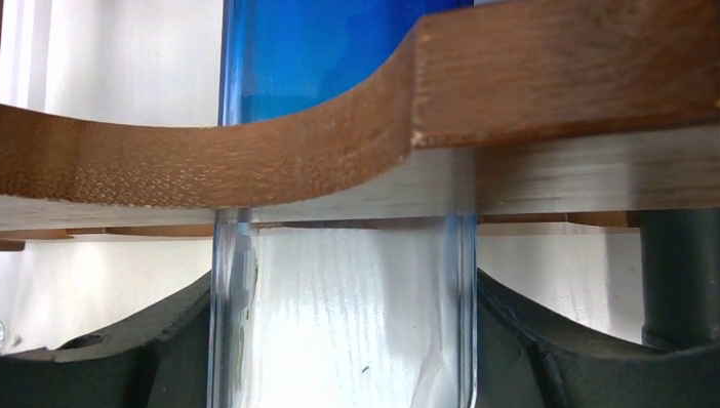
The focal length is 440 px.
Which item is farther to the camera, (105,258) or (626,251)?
(105,258)

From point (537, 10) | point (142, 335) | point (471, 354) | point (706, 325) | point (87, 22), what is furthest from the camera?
point (87, 22)

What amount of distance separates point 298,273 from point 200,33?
19.9 cm

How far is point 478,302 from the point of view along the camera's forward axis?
0.101 metres

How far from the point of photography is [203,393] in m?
0.094

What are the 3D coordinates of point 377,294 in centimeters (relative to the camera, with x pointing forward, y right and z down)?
(10.4, 0.4, 2.1)

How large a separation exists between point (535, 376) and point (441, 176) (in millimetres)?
35

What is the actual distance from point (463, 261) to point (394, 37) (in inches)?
2.22

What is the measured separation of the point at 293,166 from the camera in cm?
7.5

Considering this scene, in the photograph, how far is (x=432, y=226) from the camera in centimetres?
10.6

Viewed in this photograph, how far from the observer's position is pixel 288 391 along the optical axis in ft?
0.340

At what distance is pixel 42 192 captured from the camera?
0.075 metres

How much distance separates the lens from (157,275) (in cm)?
24.1

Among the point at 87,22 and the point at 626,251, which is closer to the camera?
the point at 626,251

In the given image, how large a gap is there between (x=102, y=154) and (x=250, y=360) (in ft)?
0.186

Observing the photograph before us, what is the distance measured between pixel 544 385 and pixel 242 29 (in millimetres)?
97

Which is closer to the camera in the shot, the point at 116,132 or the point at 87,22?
the point at 116,132

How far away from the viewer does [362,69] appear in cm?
10.5

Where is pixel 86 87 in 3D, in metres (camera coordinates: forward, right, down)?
(0.274, -0.173, -0.074)

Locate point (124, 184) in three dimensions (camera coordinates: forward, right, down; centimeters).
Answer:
(7.8, -4.2, -0.4)

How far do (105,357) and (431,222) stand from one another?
0.235ft

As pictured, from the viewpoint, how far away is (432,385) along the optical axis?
0.103 meters

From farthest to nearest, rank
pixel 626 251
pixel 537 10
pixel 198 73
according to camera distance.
pixel 198 73 > pixel 626 251 > pixel 537 10
